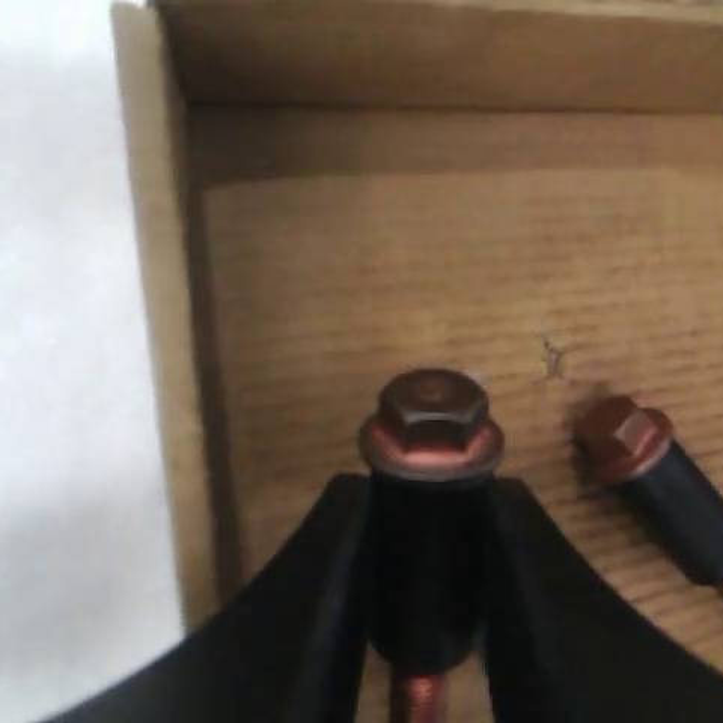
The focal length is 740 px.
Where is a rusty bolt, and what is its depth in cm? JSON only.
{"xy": [431, 430], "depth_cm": 9.9}
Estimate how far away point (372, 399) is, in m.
0.15
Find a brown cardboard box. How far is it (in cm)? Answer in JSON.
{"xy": [642, 192], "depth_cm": 17.2}
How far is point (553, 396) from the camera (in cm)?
16.2
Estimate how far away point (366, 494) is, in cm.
10.5
